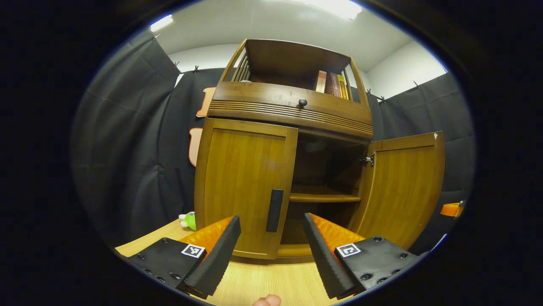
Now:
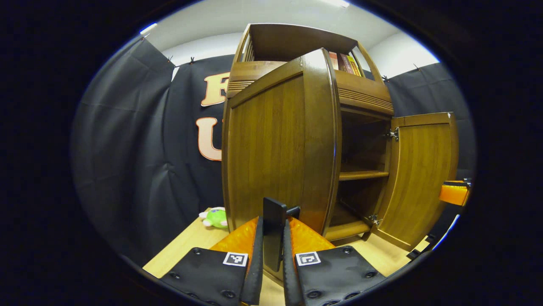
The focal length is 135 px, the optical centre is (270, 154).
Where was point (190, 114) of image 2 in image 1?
[186, 122]
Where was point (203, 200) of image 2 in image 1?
[187, 205]
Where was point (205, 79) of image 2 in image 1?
[204, 90]
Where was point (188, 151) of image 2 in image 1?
[179, 157]
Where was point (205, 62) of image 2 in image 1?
[207, 72]
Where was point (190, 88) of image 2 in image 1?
[189, 96]
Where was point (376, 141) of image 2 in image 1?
[353, 165]
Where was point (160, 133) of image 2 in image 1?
[156, 136]
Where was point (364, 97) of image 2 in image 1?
[339, 120]
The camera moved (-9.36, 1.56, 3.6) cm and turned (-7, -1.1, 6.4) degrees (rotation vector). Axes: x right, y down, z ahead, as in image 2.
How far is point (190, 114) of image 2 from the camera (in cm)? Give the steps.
In image 1: (186, 122)
Lens distortion: too large to triangulate
Depth by eye: about 86.6 cm
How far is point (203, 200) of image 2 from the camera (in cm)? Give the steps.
In image 1: (187, 205)
Lens distortion: too large to triangulate
Depth by eye: about 96.0 cm
